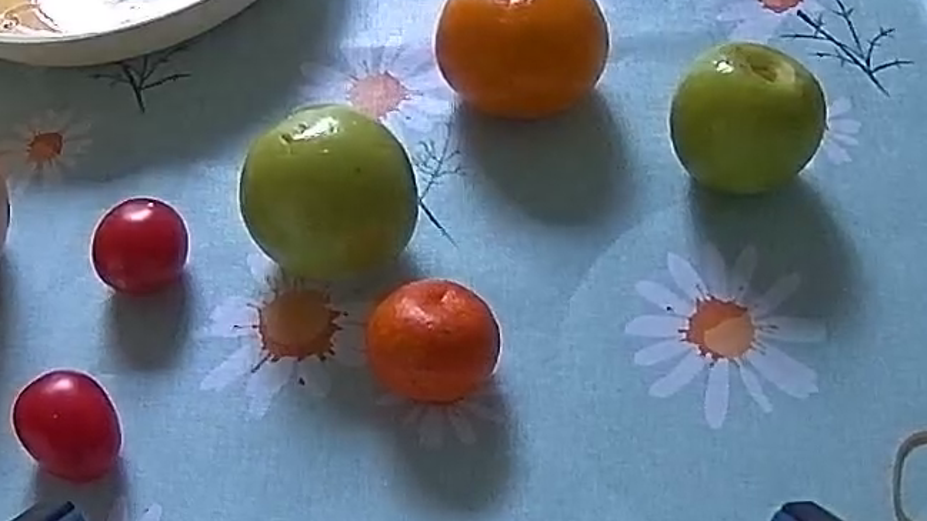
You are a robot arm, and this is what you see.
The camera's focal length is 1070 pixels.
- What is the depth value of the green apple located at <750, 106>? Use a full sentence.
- Seen from the camera, the green apple located at <750, 106> lies at a depth of 33.2 centimetres.
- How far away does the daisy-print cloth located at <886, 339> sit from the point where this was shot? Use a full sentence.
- From the viewpoint of this photo, the daisy-print cloth located at <886, 339> is 32.5 centimetres away.
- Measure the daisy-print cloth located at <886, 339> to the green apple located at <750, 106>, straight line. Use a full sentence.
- A string stretched from the daisy-print cloth located at <886, 339> to the green apple located at <750, 106> would measure 8.9 centimetres.
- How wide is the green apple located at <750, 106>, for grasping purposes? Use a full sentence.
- The breadth of the green apple located at <750, 106> is about 5.1 centimetres.
